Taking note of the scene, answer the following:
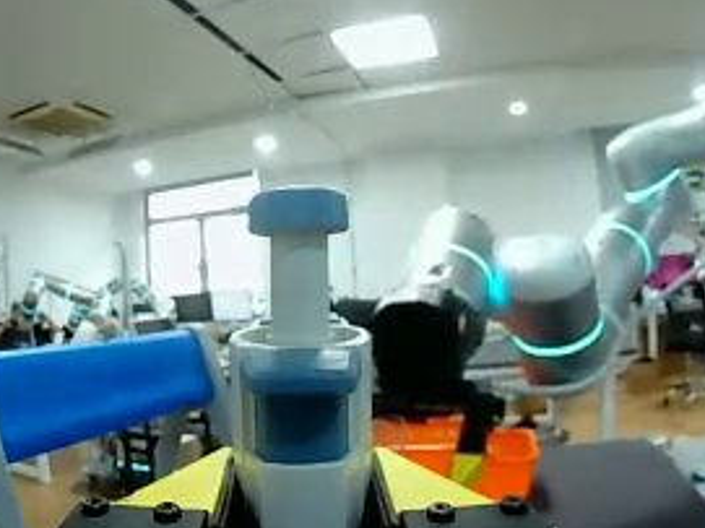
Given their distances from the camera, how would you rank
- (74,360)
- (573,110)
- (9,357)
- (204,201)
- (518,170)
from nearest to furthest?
(9,357), (74,360), (573,110), (518,170), (204,201)

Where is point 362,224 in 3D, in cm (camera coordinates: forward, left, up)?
(574.9, -11.1, 40.4)

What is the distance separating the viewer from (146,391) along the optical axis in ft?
1.343

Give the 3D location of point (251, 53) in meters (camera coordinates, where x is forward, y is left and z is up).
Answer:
(3.391, 0.647, 1.381)

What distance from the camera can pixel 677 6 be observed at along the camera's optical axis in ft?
9.421

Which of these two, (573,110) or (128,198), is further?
(128,198)

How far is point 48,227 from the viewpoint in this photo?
5.179 meters

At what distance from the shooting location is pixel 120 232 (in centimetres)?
615.6

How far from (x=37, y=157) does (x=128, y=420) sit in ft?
17.231

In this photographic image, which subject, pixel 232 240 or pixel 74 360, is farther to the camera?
pixel 232 240

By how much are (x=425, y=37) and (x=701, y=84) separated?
2736 millimetres

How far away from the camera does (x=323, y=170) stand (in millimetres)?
5837

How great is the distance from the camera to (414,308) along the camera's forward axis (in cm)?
41.5

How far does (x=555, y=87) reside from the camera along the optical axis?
4.161 meters

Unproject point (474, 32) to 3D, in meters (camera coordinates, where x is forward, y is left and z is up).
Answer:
(3.357, -0.830, 1.510)

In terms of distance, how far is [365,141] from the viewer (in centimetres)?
542.0

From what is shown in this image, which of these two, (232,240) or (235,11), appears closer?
(235,11)

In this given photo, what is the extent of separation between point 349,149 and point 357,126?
0.676 metres

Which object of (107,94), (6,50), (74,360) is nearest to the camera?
(74,360)

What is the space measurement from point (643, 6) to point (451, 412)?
354.3cm

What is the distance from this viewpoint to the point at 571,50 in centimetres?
366.7

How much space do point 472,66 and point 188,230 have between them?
3.688 m

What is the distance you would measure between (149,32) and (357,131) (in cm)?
250.3
